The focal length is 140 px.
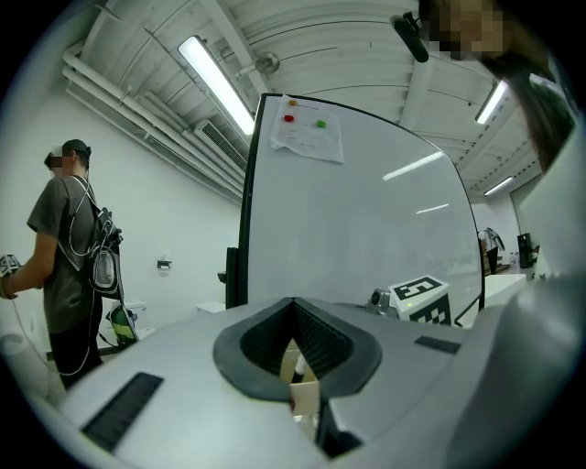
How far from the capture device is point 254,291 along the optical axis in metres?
0.241

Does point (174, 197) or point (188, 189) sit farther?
point (188, 189)

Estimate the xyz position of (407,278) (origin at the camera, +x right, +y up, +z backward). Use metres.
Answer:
(0.305, -0.119, -0.297)

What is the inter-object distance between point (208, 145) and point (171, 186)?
854mm

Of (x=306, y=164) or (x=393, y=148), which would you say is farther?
(x=393, y=148)

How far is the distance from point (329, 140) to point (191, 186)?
2.632 m

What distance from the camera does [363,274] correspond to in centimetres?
27.9

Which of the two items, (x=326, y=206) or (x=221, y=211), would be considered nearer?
(x=326, y=206)

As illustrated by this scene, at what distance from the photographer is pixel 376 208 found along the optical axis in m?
0.321

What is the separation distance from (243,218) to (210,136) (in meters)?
2.122

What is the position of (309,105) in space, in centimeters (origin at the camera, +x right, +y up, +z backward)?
(5.7, 45.5, -38.7)

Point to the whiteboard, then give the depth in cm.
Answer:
(366,228), 30.4 cm

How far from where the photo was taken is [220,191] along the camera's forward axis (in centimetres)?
270.1

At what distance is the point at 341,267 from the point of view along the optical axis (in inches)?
10.85

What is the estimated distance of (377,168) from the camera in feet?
1.167

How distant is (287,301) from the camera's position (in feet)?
0.333

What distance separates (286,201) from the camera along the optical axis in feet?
0.945

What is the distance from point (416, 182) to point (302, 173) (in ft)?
1.382
